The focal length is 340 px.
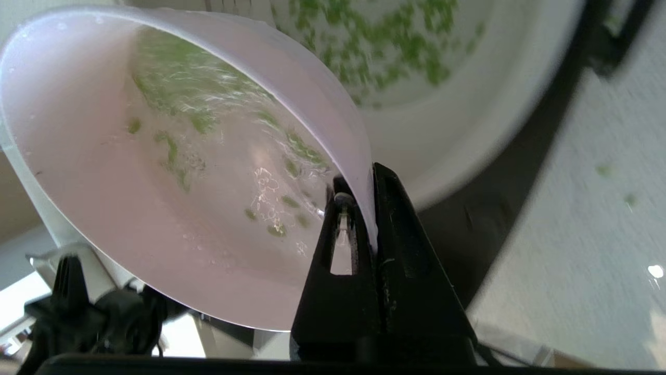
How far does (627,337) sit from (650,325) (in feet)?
0.076

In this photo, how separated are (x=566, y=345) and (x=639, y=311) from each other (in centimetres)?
7.7

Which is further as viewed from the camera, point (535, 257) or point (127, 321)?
point (127, 321)

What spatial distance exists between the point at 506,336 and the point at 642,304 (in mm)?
129

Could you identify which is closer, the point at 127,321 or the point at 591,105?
the point at 591,105

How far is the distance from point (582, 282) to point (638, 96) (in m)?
0.170

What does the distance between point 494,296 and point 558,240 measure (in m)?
0.093

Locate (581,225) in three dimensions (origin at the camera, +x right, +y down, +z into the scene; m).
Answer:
(0.213, 0.034, 0.286)

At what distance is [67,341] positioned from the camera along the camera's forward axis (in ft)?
1.387

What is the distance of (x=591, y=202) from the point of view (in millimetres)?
275

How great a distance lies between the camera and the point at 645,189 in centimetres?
25.4

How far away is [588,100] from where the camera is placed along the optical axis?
245 mm

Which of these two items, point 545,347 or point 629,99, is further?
point 545,347

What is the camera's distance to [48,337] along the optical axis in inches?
16.32

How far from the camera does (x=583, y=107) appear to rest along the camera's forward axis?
24.8cm

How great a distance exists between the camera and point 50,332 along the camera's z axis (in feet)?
1.362

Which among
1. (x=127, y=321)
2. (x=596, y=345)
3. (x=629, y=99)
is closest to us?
(x=629, y=99)

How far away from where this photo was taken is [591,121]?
0.250 meters

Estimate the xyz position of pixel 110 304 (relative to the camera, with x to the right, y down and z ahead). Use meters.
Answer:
(-0.320, 0.169, 0.475)

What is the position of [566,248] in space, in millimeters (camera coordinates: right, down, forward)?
(211, 56, 301)

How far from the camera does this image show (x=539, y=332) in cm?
34.9

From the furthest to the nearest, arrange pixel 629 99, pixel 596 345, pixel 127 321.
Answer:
pixel 127 321
pixel 596 345
pixel 629 99

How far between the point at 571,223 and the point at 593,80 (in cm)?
12.0
